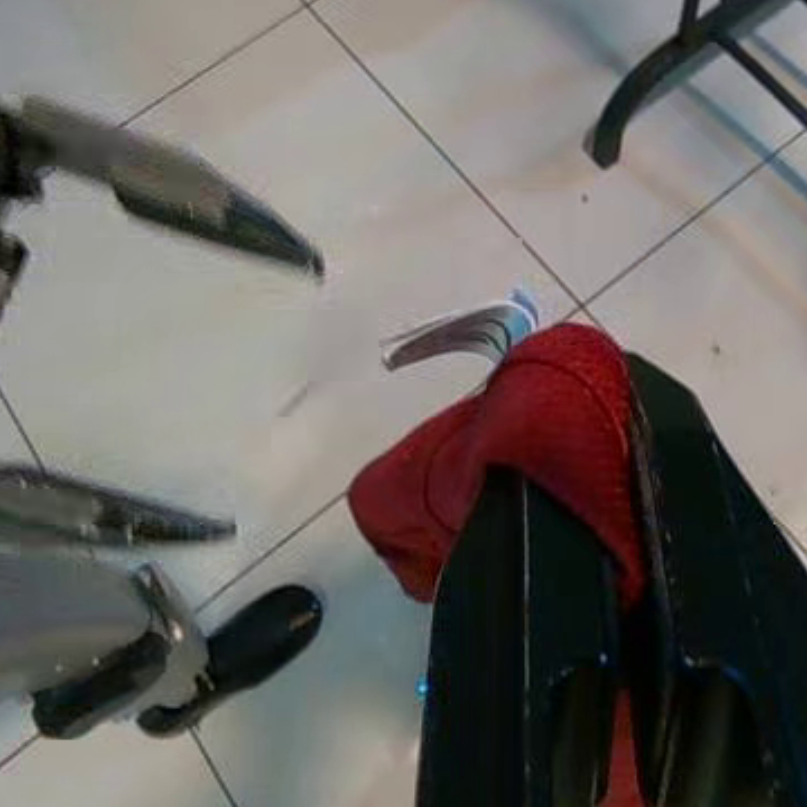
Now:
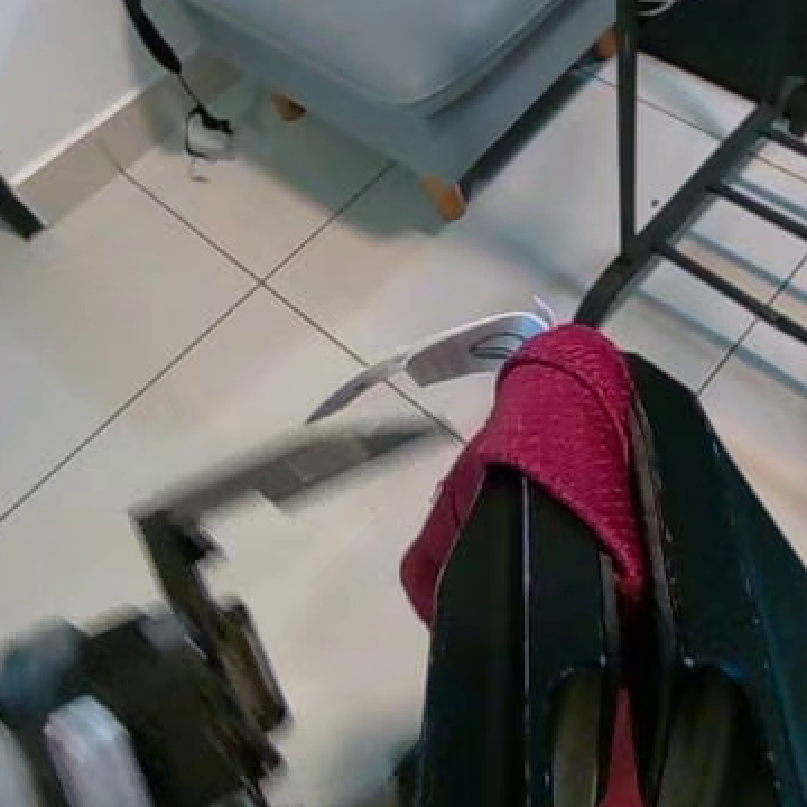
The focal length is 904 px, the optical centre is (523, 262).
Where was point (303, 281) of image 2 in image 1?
[349, 11]
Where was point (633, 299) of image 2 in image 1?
[678, 90]
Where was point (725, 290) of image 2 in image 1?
[778, 94]
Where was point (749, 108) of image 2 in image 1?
out of view
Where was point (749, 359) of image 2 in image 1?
[783, 171]
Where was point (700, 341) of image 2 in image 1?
[737, 144]
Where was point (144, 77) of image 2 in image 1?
out of view
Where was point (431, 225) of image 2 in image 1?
out of view
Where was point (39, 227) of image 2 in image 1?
out of view
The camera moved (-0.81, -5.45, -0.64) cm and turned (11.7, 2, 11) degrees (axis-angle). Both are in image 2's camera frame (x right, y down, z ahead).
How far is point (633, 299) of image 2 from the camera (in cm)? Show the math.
In image 1: (678, 90)
Lens distortion: small
Corrected for the turn = (678, 90) rotated by (-11.7, -2, -11) degrees = (626, 253)
Shift in y = 253 - 299 = -46 px
Pixels from centre = 253 - 262 = -9 px
Depth = (focal length × move down - pixels from centre × move ahead) / shift = (904 × (-5.45) - (-9) × (-0.64)) / (-46) = (-4926.8 - 5.76) / (-46) = -4932.56 / (-46) = 107.2 cm
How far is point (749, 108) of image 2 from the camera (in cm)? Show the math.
In image 1: out of view, so can't triangulate
Depth by eye ≈ 121.0 cm
